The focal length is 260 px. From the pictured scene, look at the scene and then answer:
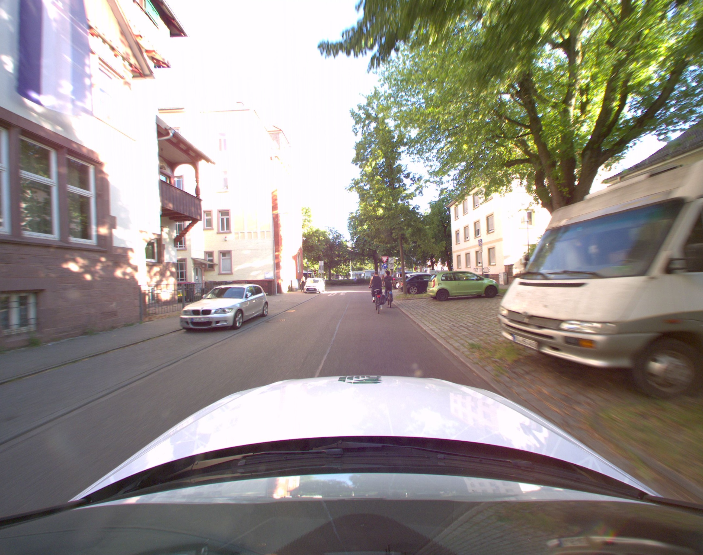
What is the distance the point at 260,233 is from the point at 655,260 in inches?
1033

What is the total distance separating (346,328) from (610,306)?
5.86 metres

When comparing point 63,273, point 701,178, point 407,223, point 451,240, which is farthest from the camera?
point 451,240

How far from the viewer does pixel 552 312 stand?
335 cm

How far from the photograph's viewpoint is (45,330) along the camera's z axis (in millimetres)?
6462

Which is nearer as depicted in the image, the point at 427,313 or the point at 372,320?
the point at 372,320

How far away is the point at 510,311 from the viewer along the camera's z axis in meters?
4.27

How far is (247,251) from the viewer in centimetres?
2556

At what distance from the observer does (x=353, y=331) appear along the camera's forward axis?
7.31 m

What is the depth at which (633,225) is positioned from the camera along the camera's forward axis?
306 cm

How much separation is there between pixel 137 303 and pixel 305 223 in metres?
29.1

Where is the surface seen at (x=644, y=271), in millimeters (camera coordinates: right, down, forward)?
(3054, -45, 2794)

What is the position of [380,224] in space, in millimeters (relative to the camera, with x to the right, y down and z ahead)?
(1420, -2916, 15192)

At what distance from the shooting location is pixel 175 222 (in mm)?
16041

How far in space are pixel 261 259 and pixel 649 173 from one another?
25.6 metres

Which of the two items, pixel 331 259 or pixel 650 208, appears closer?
pixel 650 208

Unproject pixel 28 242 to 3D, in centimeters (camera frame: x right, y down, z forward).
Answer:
(-774, -79, 622)

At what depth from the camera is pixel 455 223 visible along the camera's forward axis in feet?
109

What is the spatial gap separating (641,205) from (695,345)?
1.62 m

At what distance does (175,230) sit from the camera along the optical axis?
16.2 meters

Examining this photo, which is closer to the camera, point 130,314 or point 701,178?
point 701,178

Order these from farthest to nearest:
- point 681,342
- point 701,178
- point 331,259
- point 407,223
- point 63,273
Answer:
point 331,259
point 407,223
point 63,273
point 681,342
point 701,178

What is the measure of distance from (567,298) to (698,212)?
1.46m
